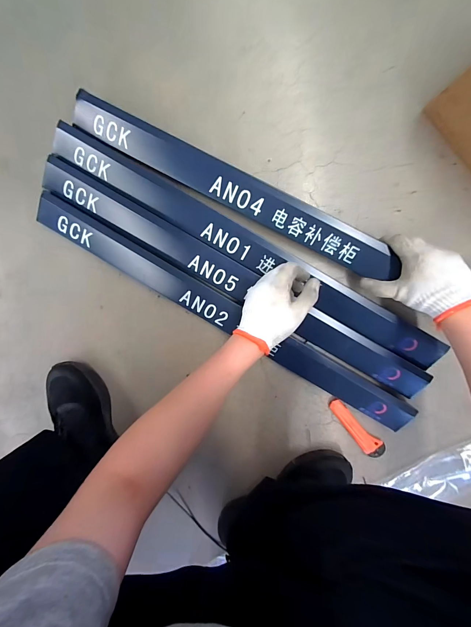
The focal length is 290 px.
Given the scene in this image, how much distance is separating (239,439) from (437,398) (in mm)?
398

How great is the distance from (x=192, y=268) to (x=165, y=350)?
17.3 cm

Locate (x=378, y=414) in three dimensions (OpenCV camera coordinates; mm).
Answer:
(268, 192, 556)

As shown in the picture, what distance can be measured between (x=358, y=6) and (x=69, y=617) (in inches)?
33.28

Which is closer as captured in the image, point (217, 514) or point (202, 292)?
point (202, 292)

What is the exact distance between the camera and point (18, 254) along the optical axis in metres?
0.546

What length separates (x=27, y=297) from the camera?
565 millimetres

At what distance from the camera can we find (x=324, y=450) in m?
0.593

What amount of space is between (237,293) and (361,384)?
291 millimetres

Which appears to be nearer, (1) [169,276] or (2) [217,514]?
(1) [169,276]

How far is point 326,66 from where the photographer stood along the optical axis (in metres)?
0.498

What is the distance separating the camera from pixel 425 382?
0.551 m

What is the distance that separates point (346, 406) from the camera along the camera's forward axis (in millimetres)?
575

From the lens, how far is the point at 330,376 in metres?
0.553

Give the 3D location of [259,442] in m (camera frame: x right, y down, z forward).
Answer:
(0.047, 0.268, 0.596)

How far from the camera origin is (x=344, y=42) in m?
0.493

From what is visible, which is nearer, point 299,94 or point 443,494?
point 299,94

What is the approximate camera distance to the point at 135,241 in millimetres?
525

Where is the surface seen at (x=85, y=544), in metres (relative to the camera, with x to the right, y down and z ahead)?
(-0.133, 0.204, 0.245)

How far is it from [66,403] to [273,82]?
0.690m

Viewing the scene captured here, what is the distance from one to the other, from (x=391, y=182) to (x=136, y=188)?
45.8 centimetres
